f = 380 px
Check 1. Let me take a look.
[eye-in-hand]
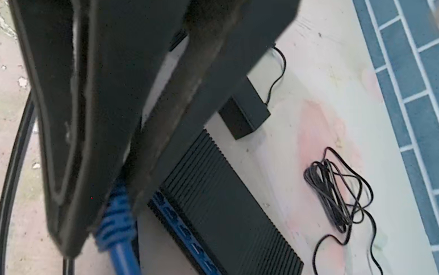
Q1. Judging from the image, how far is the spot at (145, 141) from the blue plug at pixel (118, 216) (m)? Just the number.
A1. 0.018

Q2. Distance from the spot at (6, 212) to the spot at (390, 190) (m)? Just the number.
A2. 0.455

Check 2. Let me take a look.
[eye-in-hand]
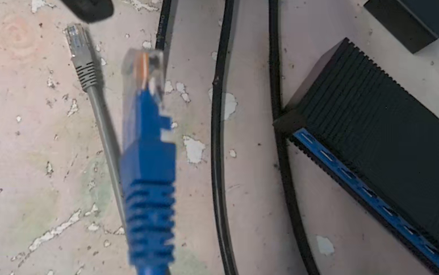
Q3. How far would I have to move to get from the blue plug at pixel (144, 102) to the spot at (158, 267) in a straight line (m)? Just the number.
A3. 0.030

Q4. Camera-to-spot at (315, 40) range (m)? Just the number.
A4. 0.287

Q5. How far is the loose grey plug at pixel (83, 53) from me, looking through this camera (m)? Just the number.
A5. 0.229

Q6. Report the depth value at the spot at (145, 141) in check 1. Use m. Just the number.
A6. 0.097

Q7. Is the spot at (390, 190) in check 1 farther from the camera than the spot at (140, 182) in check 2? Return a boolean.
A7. true

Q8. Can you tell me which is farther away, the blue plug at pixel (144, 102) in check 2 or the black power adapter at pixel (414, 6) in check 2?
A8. black power adapter

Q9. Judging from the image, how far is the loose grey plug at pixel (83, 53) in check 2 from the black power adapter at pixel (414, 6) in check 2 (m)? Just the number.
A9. 0.228

